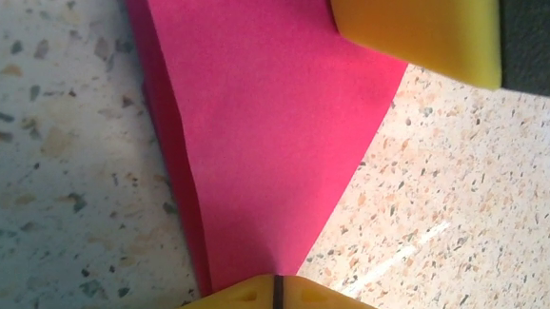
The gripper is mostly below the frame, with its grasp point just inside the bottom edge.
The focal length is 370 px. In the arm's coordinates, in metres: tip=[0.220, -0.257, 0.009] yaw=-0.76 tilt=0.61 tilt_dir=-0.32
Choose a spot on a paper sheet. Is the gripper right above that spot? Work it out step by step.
Paper sheet: at (265, 112)
Where the gripper would land: (273, 290)
Offset right in the image ~ -0.003 m
Offset up in the image ~ 0.045 m
Image right, in the arm's axes = (cos(yaw), sin(yaw)) = (cos(-0.76), sin(-0.76)) = (0.725, -0.689)
Image up, in the arm's axes = (-sin(yaw), cos(yaw)) = (0.689, 0.725)
Move = offset right * image right + offset up * image up = -0.003 * (0.725, -0.689) + 0.045 * (0.689, 0.725) = (0.029, 0.035) m
Target = tip + move = (0.220, -0.257) + (0.029, 0.035) = (0.249, -0.222) m
Distance to move = sqrt(0.029**2 + 0.035**2) = 0.045 m
Lined up (within 0.02 m)? 0.045 >= 0.02, so no
